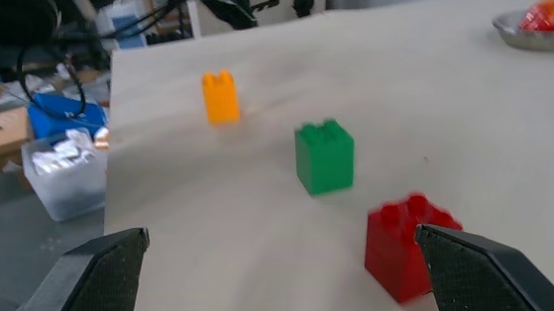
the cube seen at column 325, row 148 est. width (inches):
1.6
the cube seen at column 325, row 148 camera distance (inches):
9.9
